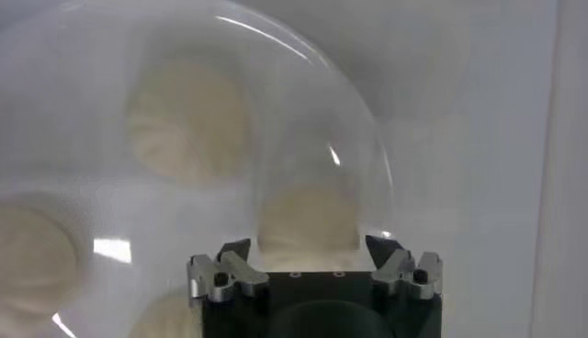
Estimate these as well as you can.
depth from camera for pixel (575,147)
Options: 612 mm | 313 mm
313 mm
Distance of pixel (420,224) from camera < 150 mm?
Options: Yes | No
No
what is distance of pixel (232,17) to the camera
Options: 200 mm | 44 mm | 73 mm | 121 mm
200 mm
Distance of pixel (499,322) from the lens?
Options: 150 mm | 321 mm
321 mm
